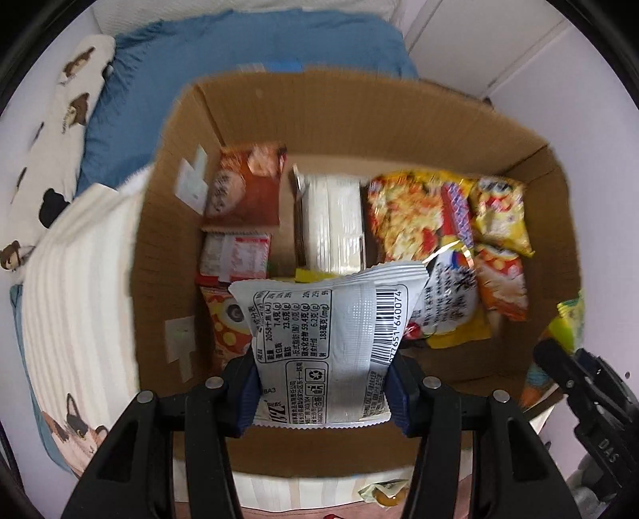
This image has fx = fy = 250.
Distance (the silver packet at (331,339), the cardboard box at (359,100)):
16.3 cm
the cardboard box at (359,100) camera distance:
14.8 cm
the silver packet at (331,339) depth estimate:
9.0 cm
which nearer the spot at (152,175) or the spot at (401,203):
The spot at (152,175)
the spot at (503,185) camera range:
18.5 cm
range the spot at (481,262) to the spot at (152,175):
25.2 cm
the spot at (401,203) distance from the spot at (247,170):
12.9 cm
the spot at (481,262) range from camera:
18.0 cm
